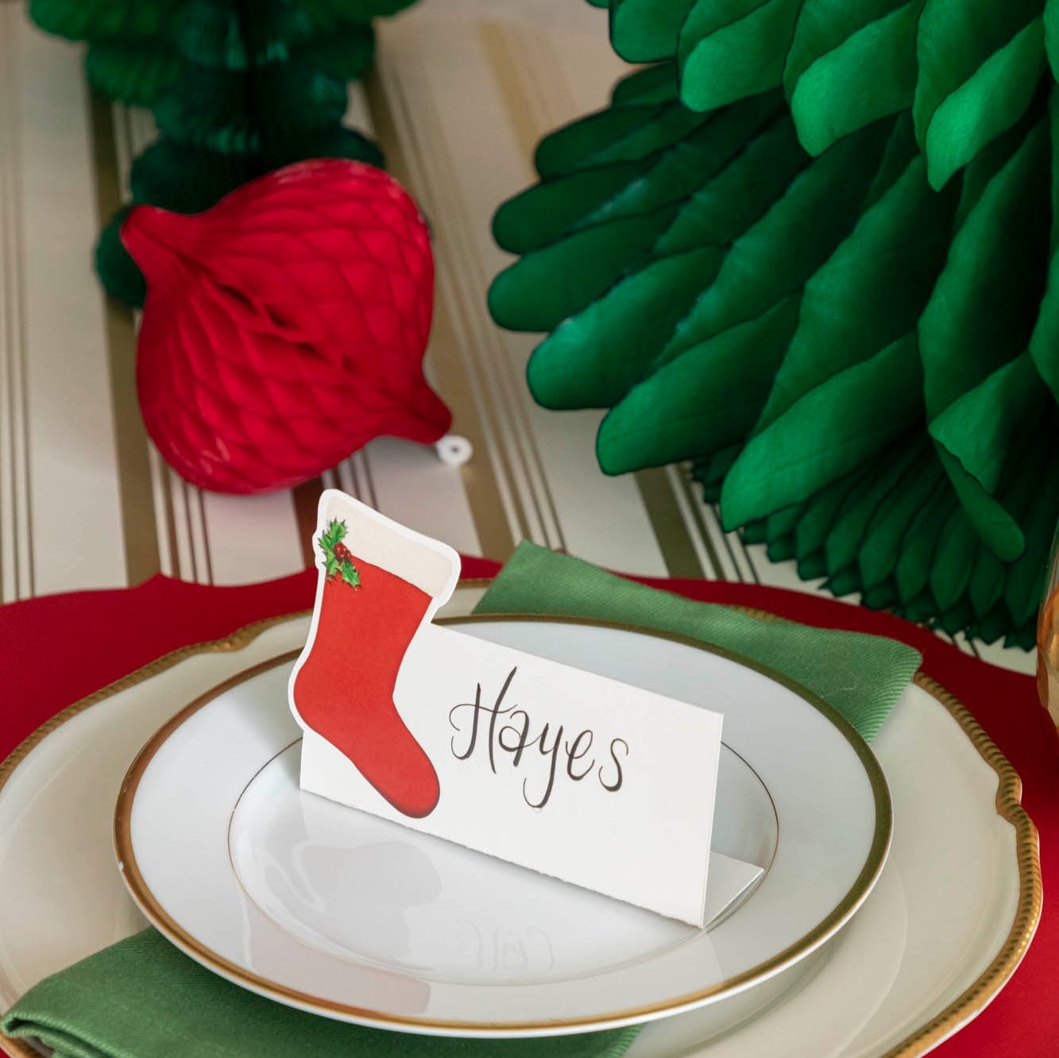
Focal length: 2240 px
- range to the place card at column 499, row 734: 21 inches.
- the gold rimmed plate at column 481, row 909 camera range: 21 inches.
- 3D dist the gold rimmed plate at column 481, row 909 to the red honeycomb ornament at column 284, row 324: 12 inches.
